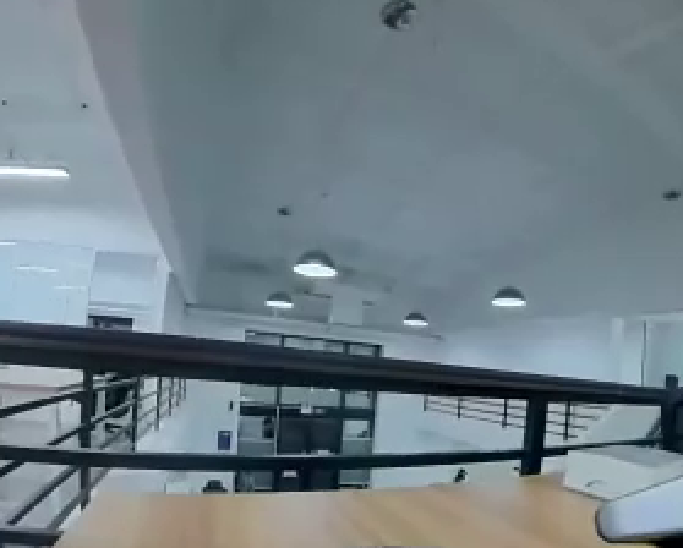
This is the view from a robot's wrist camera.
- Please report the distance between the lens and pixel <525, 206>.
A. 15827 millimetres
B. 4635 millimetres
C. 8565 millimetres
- B.
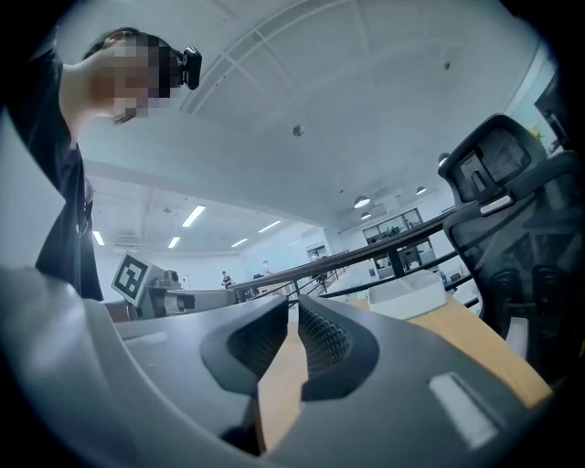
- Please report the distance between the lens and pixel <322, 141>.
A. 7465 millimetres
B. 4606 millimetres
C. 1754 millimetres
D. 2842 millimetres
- D.
